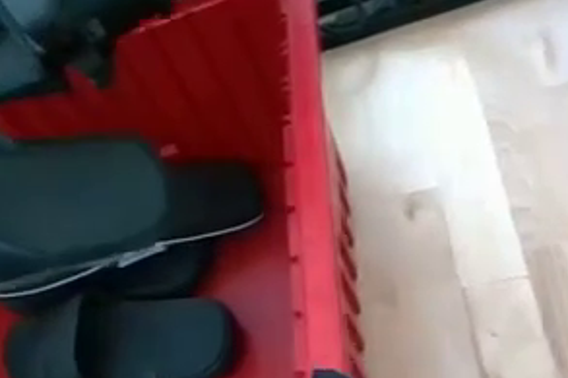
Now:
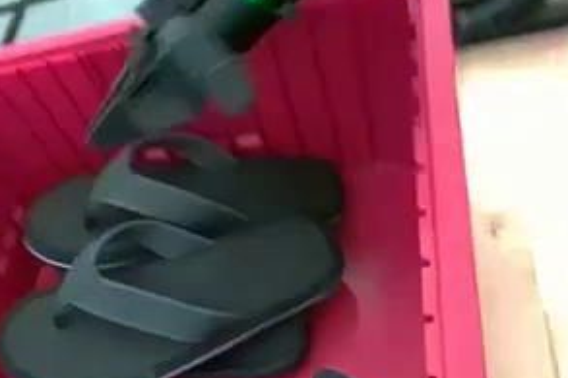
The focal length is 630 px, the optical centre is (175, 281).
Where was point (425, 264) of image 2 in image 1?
[293, 261]
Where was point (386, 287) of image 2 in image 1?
hidden
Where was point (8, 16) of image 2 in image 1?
out of view
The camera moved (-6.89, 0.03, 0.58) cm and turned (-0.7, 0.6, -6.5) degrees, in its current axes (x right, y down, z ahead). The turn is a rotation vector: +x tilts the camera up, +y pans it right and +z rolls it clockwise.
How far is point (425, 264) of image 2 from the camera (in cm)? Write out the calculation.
Match in image 1: (293, 261)
Lens distortion: small
With the camera's turn undone = (293, 261) rotated by (0.7, -0.6, 6.5) degrees = (288, 266)
Disparity in x = 288 - 425 = -137 px
Pixels from centre = 288 - 175 = 113 px
Depth = (focal length * move right - pixels from centre * move ahead) / disparity = (630 * (-6.89) - 113 * 0.58) / (-137) = (-4340.7 - 65.54) / (-137) = -4406.24 / (-137) = 32.2 cm
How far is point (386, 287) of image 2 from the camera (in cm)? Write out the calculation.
Match in image 1: hidden, so can't triangulate
Estimated depth ~ 52.1 cm
